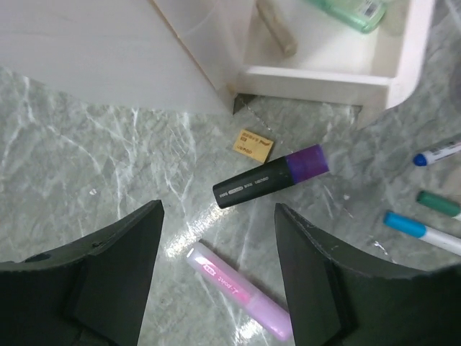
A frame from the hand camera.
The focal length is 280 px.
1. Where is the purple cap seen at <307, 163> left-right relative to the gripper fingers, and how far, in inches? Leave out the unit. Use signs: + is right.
+2.9
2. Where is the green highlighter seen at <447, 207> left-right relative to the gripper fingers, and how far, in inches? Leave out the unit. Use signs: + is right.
+7.3
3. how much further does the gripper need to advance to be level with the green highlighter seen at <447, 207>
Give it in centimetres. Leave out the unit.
4.7
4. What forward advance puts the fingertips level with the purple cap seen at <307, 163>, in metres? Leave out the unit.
0.083
